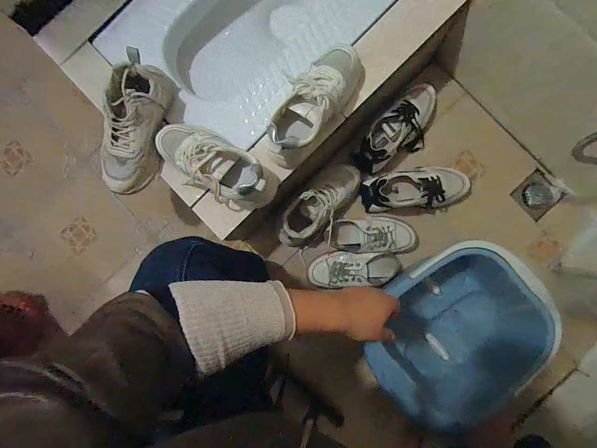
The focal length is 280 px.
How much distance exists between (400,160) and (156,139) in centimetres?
60.0

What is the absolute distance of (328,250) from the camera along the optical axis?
74.5cm

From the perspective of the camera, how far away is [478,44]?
650 mm

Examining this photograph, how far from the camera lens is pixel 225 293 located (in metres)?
0.287

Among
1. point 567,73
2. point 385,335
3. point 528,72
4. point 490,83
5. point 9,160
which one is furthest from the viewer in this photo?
point 9,160

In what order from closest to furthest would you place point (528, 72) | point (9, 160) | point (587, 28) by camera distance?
point (587, 28) < point (528, 72) < point (9, 160)

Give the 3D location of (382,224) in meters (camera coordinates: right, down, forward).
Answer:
(0.213, 0.001, 0.725)

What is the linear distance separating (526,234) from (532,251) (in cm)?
5.0

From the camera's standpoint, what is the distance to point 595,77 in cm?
51.8

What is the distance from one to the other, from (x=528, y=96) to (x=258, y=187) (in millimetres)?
656

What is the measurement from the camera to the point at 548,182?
29.16 inches

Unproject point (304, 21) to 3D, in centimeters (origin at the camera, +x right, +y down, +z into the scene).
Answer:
(1.4, -43.9, 61.6)

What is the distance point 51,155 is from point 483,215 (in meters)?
1.290

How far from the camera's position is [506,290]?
638mm

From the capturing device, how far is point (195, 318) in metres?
0.258

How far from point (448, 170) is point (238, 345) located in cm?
65.5

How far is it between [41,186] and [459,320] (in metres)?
1.281

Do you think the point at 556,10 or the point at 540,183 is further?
the point at 540,183

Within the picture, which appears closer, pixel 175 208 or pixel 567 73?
pixel 567 73

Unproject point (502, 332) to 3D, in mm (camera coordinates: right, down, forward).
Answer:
(463, 247, 646)

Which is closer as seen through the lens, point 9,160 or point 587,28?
point 587,28

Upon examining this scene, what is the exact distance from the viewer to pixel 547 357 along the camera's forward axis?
22.52 inches

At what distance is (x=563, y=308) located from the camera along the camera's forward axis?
77.0 cm
